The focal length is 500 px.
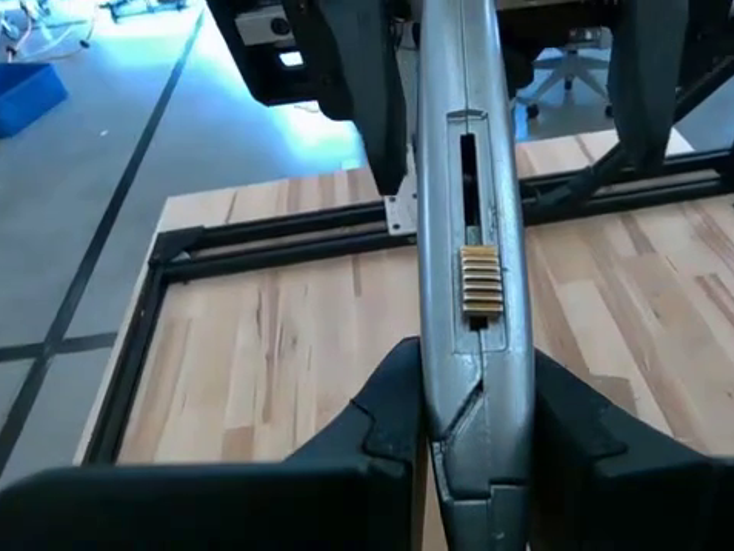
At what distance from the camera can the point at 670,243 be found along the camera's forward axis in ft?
1.811

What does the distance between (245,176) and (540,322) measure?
2.411 m

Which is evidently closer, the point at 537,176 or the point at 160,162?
the point at 537,176

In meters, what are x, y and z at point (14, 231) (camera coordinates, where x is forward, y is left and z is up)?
(2.696, 1.760, 0.219)

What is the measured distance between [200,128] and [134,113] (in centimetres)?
63.0

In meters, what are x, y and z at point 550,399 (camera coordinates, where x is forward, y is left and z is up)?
(0.074, -0.028, -0.019)

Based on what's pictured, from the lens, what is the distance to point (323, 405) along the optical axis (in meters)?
0.490

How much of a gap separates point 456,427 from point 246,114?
11.129 ft

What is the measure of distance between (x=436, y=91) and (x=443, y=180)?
0.064 ft

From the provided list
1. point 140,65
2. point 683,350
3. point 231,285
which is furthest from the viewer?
point 140,65

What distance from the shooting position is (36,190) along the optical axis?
9.688 ft

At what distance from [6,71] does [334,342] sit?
436.6cm

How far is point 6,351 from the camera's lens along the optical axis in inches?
82.11

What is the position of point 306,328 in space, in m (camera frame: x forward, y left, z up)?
(0.562, 0.064, -0.059)

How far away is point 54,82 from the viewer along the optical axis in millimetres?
3768

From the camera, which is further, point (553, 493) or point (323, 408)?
point (323, 408)

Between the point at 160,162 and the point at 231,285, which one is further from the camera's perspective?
the point at 160,162

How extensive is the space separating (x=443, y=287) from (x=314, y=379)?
1.465 feet

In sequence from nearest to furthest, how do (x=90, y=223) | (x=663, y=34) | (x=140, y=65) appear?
(x=663, y=34)
(x=90, y=223)
(x=140, y=65)

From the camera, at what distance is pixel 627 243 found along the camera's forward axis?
1.852 feet

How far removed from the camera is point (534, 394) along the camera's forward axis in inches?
2.99

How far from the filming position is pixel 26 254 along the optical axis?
2536mm

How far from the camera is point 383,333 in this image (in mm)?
539
